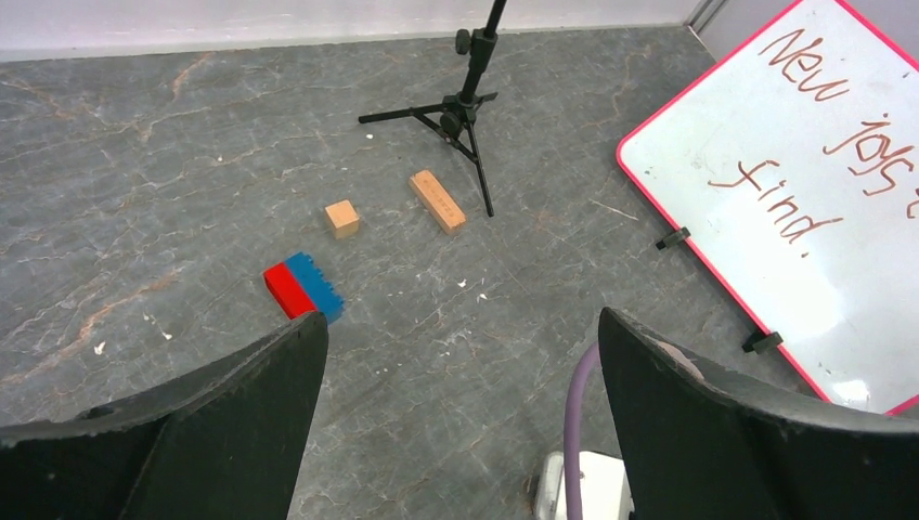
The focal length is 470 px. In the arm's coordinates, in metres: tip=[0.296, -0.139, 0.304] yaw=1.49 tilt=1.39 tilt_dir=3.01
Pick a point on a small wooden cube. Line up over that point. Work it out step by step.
Small wooden cube: pixel (339, 211)
Spot straight below the gripper: (381, 443)
Error right in the image ~ -0.059 m
Error up in the image ~ 0.208 m
Image right, in the arm's axes = (cos(yaw), sin(yaw)) = (cos(1.49), sin(1.49)) = (0.081, 0.997)
Image up, in the arm's axes = (-sin(yaw), cos(yaw)) = (-0.997, 0.081)
Move = error right * image right + error up * image up = -0.059 * (0.081, 0.997) + 0.208 * (-0.997, 0.081) = (-0.212, -0.042) m
Goal = tip + move = (0.296, -0.139) + (-0.212, -0.042) = (0.084, -0.181) m
Distance to move = sqrt((-0.212)**2 + (-0.042)**2) = 0.216 m
Lined up to begin with (within 0.02 m)? 0.216 >= 0.02, so no
